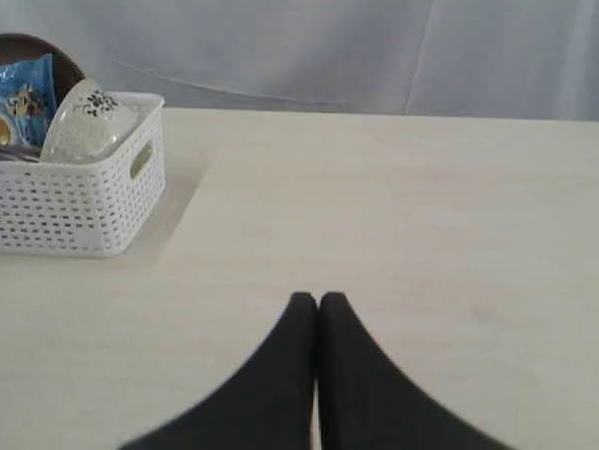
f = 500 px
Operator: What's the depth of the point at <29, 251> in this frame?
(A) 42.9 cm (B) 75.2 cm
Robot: A
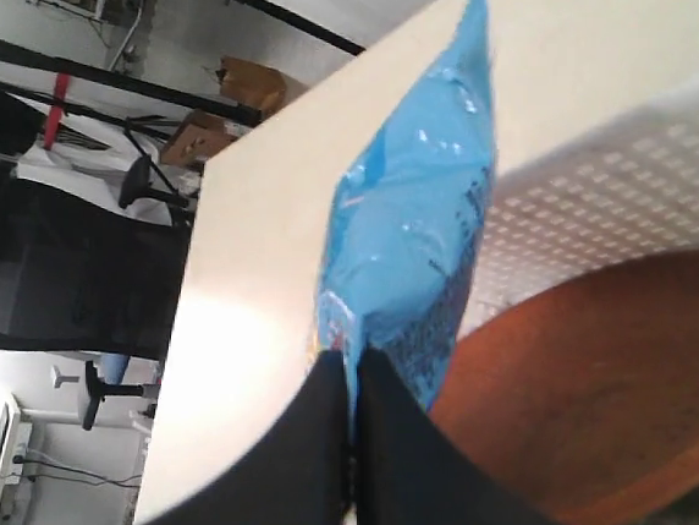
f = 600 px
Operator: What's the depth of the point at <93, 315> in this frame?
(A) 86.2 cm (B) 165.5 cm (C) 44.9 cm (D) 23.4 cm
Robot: B
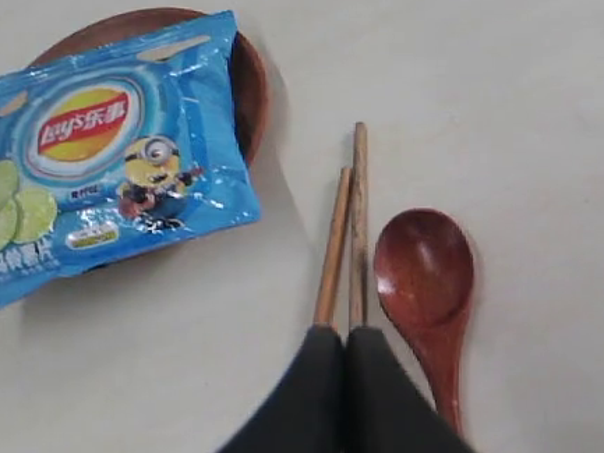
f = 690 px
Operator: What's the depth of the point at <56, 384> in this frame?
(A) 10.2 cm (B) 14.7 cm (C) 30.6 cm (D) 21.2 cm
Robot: C
